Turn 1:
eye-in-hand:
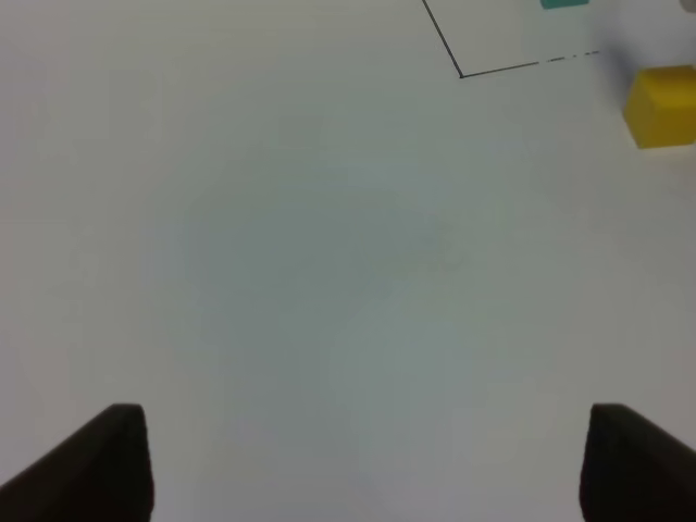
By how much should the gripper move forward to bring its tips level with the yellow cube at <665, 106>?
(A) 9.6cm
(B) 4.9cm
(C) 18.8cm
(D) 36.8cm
(D) 36.8cm
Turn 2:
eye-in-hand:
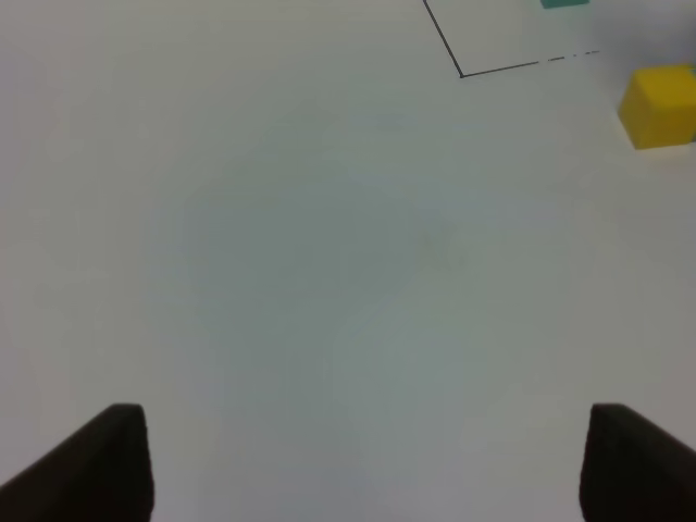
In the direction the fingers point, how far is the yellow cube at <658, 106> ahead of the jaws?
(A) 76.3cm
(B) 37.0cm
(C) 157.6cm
(B) 37.0cm
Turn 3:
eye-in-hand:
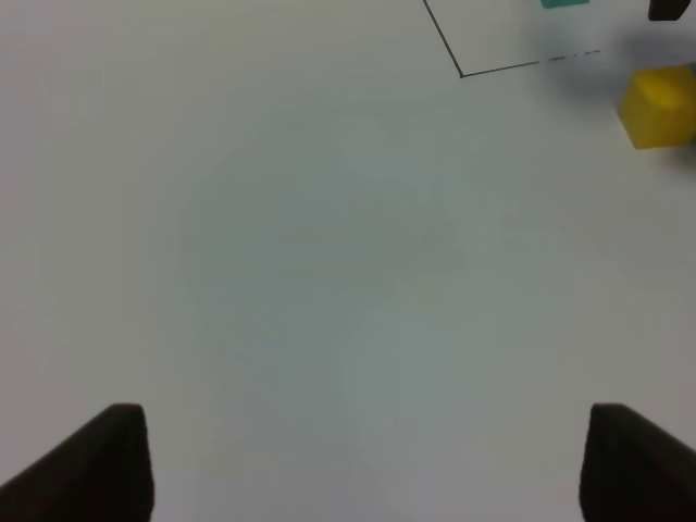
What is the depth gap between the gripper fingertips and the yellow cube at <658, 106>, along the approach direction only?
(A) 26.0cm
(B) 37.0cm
(B) 37.0cm
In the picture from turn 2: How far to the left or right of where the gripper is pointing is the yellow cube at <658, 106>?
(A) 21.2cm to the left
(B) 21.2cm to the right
(B) 21.2cm to the right
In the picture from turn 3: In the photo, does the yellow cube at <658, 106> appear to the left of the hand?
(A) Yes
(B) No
(B) No
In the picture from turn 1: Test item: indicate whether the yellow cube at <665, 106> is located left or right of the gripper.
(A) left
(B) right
(B) right
